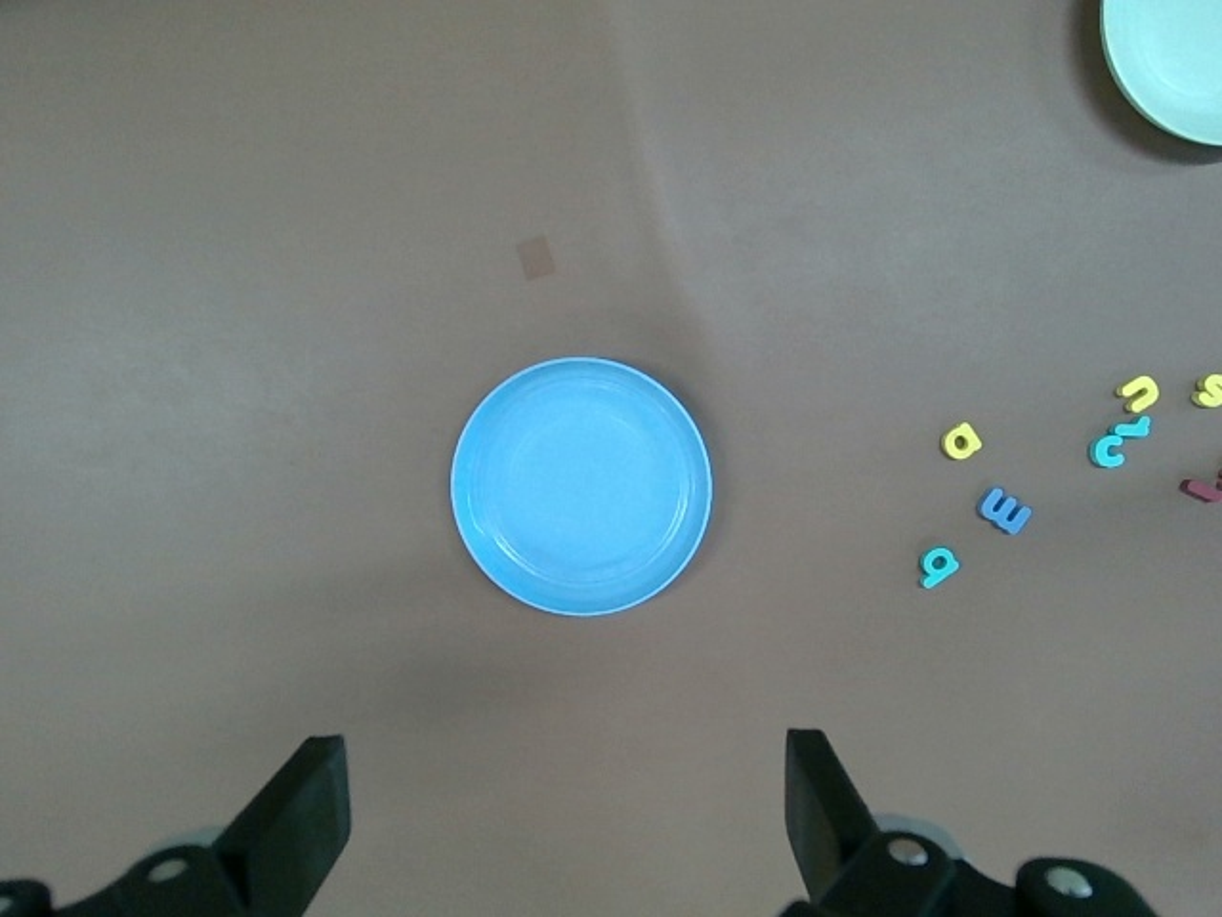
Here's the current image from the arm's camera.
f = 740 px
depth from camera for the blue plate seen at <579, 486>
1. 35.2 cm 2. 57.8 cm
2
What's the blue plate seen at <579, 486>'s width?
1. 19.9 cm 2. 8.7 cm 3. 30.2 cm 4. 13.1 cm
1
